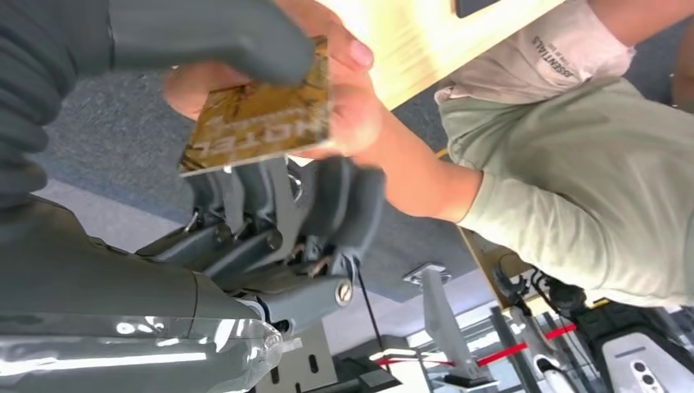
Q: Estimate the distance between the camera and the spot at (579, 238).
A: ~15.3 in
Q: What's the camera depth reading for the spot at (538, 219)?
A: ~15.0 in
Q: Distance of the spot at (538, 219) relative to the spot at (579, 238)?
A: ~2.1 in
